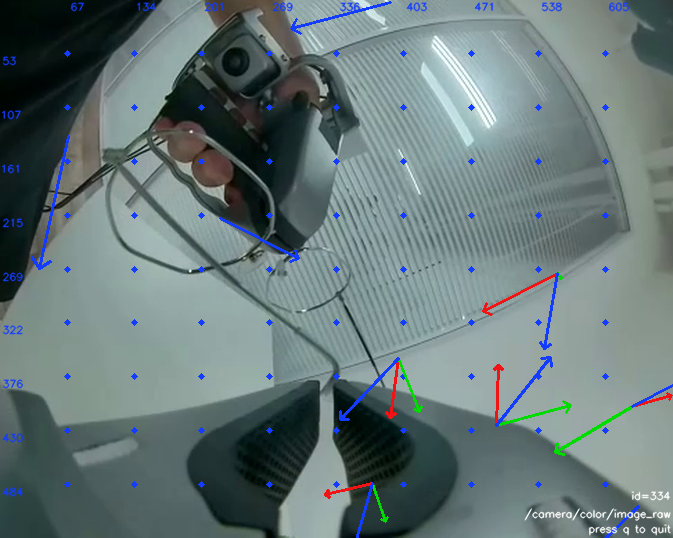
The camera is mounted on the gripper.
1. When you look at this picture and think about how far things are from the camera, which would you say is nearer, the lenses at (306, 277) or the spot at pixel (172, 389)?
The spot at pixel (172, 389)
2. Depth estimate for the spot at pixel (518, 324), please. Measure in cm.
About 52.0 cm
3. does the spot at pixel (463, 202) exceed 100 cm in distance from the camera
Nope
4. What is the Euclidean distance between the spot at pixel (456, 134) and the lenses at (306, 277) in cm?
About 65.2 cm
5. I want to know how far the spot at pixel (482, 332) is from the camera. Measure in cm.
About 56.5 cm
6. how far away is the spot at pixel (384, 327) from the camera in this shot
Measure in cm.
About 67.2 cm
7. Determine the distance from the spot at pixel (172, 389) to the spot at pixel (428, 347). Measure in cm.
About 68.9 cm
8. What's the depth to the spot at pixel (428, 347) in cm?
About 62.2 cm
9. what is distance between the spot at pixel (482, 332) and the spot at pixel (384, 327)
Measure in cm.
About 31.6 cm
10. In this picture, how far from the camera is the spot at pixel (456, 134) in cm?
About 53.1 cm
